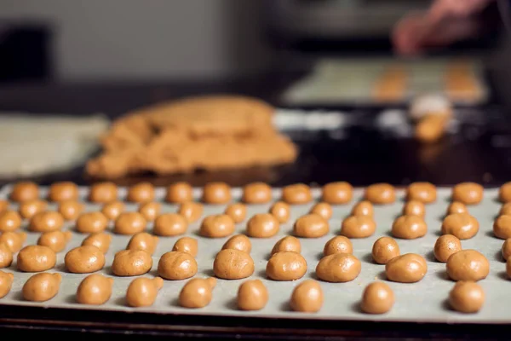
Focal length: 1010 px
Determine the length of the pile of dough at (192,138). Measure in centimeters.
21.4
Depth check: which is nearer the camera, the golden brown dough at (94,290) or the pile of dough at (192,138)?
golden brown dough
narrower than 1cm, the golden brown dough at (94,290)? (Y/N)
N
